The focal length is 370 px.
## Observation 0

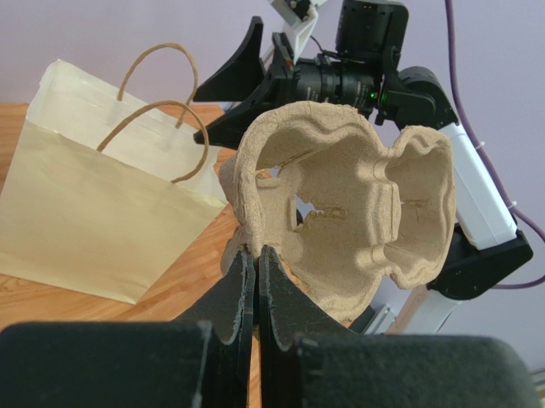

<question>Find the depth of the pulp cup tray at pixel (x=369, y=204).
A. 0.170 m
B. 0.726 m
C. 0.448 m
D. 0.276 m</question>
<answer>A</answer>
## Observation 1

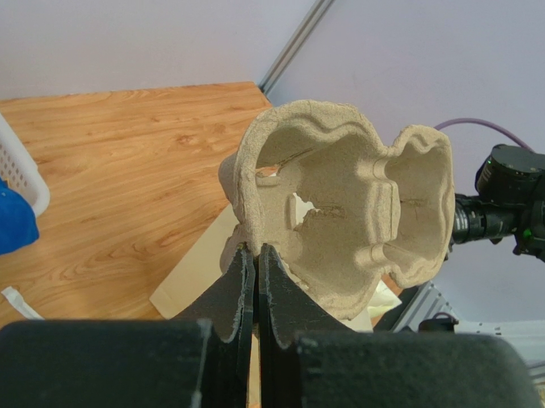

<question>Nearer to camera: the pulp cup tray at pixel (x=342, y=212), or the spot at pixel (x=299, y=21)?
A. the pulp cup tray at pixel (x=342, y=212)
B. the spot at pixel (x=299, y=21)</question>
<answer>A</answer>
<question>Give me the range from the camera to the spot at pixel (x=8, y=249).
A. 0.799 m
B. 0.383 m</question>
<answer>B</answer>
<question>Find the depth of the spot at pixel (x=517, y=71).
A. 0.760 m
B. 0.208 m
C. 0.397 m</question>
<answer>A</answer>
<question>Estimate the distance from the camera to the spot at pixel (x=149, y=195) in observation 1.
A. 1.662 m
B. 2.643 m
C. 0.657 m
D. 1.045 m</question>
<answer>C</answer>
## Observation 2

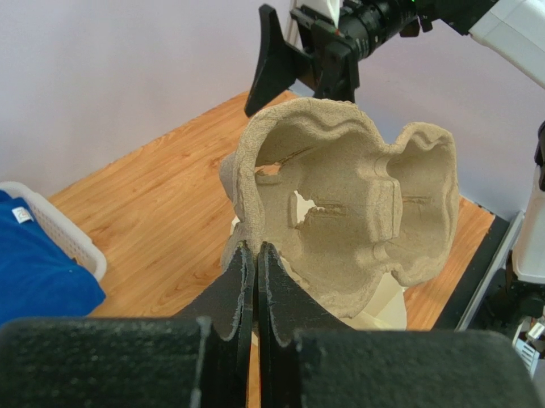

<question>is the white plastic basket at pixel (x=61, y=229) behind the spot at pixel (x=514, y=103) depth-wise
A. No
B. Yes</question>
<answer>A</answer>
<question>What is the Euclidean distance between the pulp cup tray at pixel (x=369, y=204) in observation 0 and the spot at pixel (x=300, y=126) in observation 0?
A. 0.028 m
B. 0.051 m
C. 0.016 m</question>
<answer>B</answer>
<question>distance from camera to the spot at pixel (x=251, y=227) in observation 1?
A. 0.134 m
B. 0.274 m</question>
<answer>A</answer>
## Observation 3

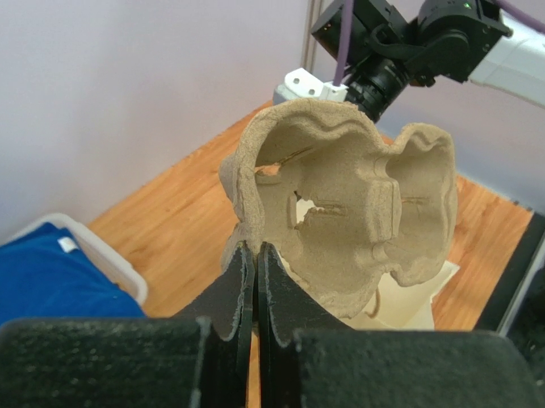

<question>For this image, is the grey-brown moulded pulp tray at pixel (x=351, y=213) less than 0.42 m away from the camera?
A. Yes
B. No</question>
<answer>A</answer>
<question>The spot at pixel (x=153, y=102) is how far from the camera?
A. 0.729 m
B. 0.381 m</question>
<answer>A</answer>
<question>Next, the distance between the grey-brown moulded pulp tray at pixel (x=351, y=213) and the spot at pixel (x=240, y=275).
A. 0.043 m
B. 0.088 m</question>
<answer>B</answer>
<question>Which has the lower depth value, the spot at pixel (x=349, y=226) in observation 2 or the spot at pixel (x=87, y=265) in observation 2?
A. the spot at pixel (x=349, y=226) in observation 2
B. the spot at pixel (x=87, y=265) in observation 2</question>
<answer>A</answer>
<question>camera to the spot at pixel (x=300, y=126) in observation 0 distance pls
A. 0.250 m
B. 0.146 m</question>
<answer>B</answer>
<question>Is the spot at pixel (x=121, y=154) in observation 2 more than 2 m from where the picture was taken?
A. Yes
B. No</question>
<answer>B</answer>
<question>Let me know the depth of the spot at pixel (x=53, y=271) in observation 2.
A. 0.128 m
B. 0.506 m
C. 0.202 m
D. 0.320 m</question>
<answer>B</answer>
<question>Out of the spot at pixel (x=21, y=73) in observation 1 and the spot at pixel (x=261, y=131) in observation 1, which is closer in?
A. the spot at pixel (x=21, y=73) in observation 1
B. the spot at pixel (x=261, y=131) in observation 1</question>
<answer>B</answer>
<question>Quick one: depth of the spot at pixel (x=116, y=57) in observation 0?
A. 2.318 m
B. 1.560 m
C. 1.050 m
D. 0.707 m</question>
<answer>D</answer>
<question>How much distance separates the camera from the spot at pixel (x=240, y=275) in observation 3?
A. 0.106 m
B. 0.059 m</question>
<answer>A</answer>
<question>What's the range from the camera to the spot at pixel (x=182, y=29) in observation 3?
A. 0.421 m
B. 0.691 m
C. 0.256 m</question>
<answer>B</answer>
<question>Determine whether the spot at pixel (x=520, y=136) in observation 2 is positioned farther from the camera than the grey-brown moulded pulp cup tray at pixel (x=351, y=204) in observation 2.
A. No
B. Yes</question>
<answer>B</answer>
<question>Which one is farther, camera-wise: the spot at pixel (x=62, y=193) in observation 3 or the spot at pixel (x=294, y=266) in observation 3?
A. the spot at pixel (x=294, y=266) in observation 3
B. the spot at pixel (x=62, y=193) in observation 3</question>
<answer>B</answer>
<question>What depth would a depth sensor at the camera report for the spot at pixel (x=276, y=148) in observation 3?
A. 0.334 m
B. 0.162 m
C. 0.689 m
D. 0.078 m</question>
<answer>B</answer>
